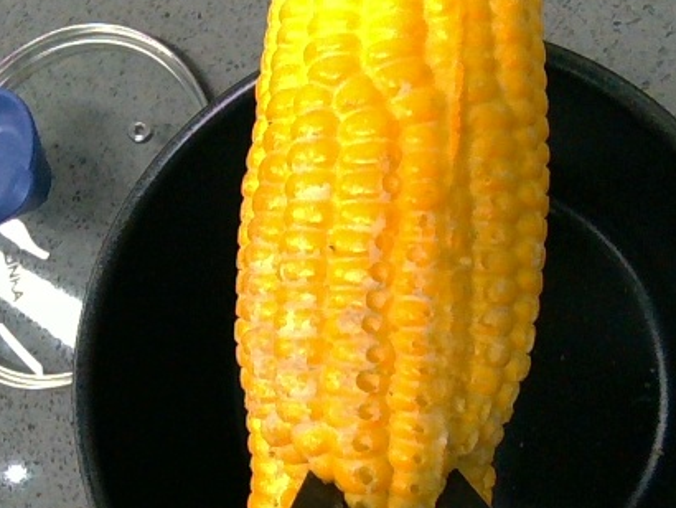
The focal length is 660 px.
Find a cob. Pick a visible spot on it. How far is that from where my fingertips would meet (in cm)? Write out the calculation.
Where the fingertips would meet: pixel (359, 463), depth ≈ 10.0 cm
Cob: pixel (396, 205), depth ≈ 8.7 cm
Ahead = object depth - fingertip depth = 8.7 - 10.0 = -1.3 cm
Right of the fingertips ≈ 0.4 cm
Down from the fingertips ≈ -3.7 cm
Straight-line distance = √(ahead² + right² + down²) = √((-1.3)² + 0.4² + (-3.7)²) = 3.9 cm
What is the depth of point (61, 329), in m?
0.288
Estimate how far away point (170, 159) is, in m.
0.176
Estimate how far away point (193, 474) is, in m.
0.204
